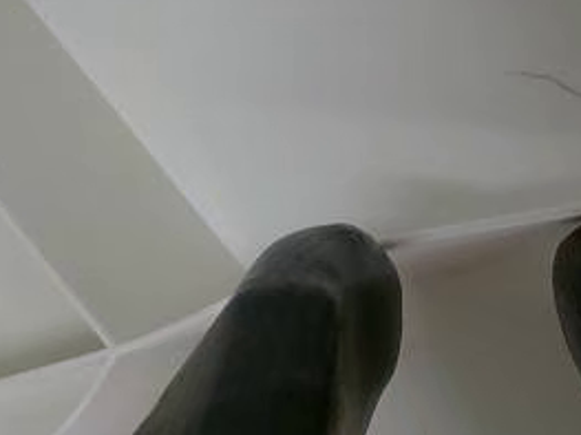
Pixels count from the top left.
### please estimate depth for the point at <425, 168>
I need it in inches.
about 4.8 inches

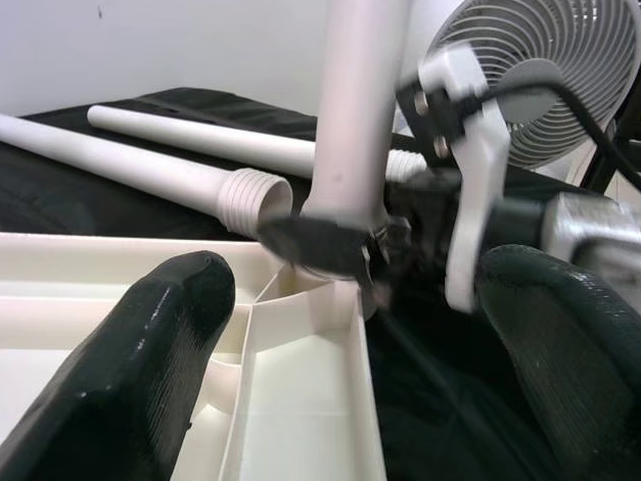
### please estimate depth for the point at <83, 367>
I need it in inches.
about 2.2 inches

